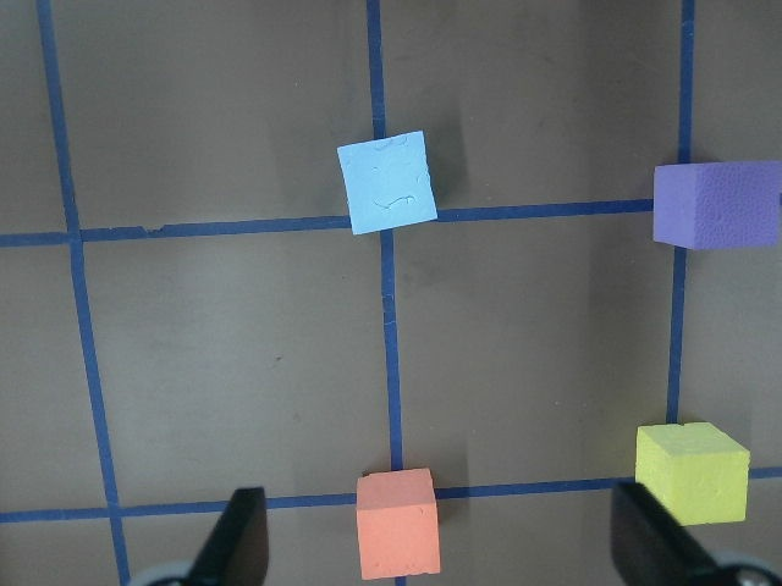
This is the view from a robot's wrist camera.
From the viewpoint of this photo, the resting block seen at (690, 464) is 0.430 meters away.
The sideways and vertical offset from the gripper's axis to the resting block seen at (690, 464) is 0.213 meters right and 0.102 meters down.
